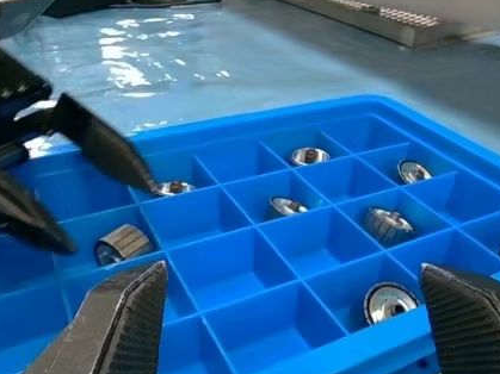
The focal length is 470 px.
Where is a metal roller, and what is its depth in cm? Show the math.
Location: (127, 243)
Opposite edges: (95, 252), (146, 235)
Span in the image = sqrt((146 - 95)^2 + (252 - 235)^2) = 54 px
Physical span: about 3.0 cm
Distance = focal length * physical span / span in the image = 470 * 3.0 / 54 = 26.1 cm
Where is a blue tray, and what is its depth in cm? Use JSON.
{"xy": [322, 369], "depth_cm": 17.3}
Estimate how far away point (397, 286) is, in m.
0.247
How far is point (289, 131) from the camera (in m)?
0.364
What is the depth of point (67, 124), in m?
0.276
